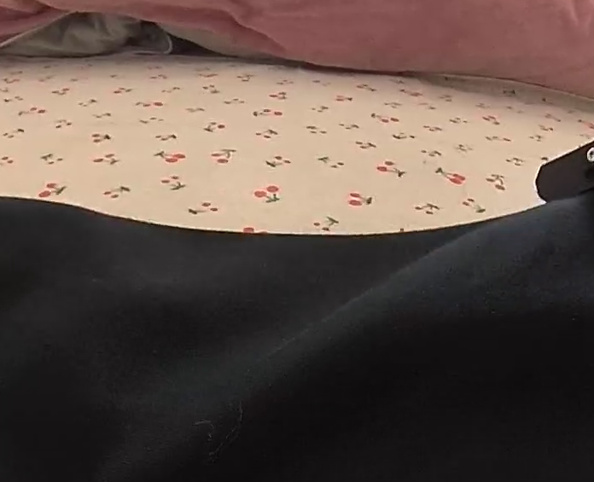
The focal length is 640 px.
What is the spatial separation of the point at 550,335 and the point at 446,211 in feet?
0.52

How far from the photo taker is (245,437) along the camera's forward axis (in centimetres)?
13.6

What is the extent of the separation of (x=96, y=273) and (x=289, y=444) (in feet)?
0.22

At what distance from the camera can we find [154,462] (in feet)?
0.43

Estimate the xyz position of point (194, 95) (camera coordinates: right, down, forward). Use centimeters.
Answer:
(-6.7, -10.0, 42.0)

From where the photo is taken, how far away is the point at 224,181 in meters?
0.32

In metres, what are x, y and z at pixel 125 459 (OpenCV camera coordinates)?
(-0.038, 0.048, 0.132)

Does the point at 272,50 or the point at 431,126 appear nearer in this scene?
the point at 431,126

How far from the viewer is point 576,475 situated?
144 mm

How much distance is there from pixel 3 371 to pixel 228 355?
5.5 centimetres

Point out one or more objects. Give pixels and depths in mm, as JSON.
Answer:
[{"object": "black pants", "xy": [113, 372], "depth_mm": 144}]

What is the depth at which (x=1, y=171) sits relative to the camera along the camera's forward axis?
12.58 inches

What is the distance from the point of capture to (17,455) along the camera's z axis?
0.420 ft

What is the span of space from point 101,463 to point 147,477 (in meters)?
0.01

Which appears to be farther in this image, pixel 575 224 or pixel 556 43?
pixel 556 43

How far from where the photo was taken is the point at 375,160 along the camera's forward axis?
0.35 m

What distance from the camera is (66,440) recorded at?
0.436 feet
